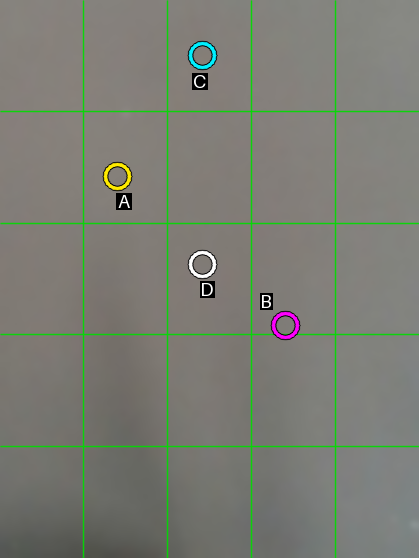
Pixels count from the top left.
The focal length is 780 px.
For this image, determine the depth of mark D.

Roughly 20.3 inches

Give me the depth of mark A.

Roughly 20.4 inches

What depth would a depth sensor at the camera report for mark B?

Roughly 20.1 inches

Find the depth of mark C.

Roughly 19.4 inches

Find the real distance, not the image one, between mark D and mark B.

Roughly 2.5 inches

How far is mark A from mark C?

Roughly 3.9 inches

